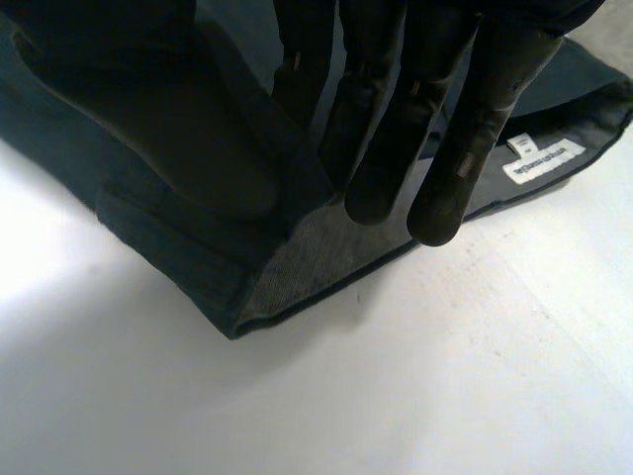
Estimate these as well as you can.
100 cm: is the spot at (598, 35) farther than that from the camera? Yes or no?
no
